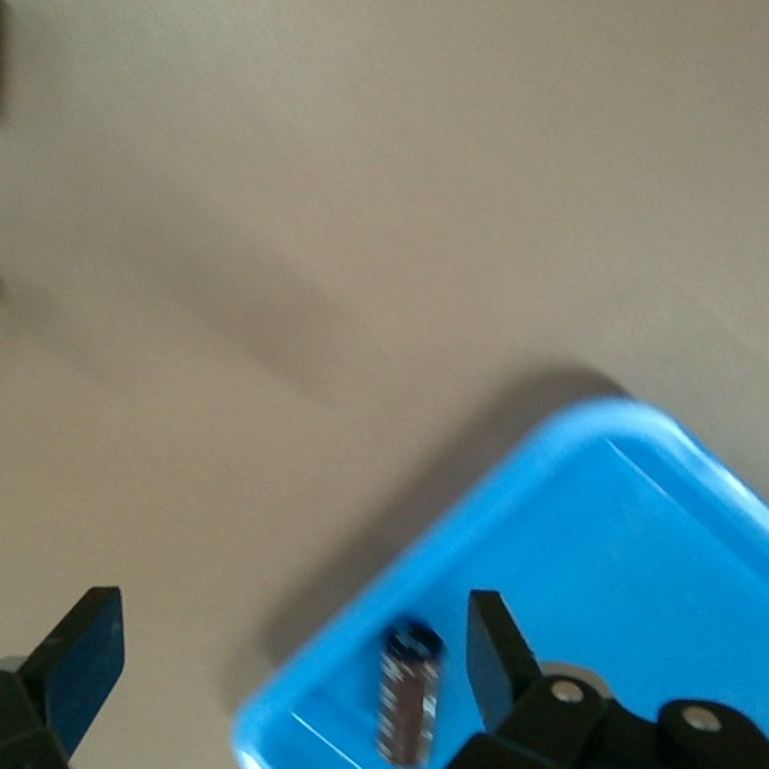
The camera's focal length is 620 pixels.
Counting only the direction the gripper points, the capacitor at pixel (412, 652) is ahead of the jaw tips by 11.8 cm.
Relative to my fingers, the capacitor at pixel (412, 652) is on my right.
